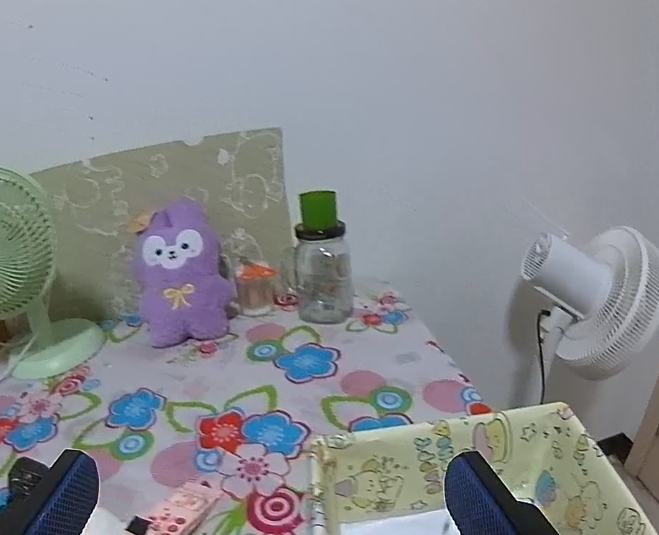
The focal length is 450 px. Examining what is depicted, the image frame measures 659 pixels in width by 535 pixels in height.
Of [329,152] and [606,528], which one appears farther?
[329,152]

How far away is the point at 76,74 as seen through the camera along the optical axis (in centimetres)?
58.1

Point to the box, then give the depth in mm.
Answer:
(418, 464), 281 mm

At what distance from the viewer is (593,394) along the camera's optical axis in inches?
40.63

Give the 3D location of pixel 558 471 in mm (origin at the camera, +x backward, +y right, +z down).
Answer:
(-271, 174, 140)

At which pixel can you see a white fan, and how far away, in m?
(599, 299), 0.672 m

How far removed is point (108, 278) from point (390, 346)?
48.2 centimetres

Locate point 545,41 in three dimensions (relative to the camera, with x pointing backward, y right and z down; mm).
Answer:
(-714, 428, -449)

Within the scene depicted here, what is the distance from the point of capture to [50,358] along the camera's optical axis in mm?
547

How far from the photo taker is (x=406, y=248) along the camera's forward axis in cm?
79.0

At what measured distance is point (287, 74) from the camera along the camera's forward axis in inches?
25.97

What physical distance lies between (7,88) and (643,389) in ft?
5.610

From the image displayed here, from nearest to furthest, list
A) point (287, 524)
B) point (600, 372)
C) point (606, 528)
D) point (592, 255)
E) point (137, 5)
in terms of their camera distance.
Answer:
point (606, 528)
point (287, 524)
point (137, 5)
point (600, 372)
point (592, 255)

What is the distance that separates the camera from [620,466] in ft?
3.698

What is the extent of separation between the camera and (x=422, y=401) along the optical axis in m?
0.459

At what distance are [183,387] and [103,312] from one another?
311 mm

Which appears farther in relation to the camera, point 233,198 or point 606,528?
point 233,198

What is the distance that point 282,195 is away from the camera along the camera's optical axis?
28.35 inches

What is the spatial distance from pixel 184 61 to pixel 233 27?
0.305 feet
